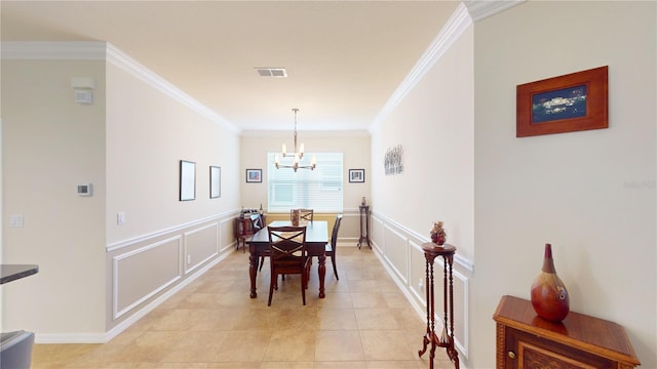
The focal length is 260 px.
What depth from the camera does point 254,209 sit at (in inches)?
242

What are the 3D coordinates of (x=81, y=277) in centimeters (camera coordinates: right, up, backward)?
(-225, -85, -240)

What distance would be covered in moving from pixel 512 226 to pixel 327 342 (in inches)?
71.3

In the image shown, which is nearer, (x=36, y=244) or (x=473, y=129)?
(x=473, y=129)

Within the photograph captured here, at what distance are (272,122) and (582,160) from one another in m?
4.78

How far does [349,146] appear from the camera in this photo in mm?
6293

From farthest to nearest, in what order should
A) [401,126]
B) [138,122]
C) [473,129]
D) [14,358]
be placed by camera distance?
[401,126], [138,122], [473,129], [14,358]

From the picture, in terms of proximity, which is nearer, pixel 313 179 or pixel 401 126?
pixel 401 126

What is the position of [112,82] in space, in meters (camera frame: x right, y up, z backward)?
(-2.03, 0.96, -2.48)

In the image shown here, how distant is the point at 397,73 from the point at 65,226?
3594mm

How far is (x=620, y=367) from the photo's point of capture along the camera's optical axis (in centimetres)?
107

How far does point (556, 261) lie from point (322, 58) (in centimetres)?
240

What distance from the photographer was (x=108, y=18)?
6.53ft

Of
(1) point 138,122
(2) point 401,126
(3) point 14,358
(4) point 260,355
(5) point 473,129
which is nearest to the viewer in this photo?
(3) point 14,358

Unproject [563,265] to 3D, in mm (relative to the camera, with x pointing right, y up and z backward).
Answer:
(1313, -457, -1476)

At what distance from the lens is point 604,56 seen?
4.38ft

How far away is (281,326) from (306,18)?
2.78 metres

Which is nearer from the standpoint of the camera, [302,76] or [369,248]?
[302,76]

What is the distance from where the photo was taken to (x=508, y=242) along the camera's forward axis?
5.43 ft

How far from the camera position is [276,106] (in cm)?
417

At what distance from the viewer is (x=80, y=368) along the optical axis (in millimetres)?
2082

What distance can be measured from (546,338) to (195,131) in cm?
452

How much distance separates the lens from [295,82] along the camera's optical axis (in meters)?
3.18
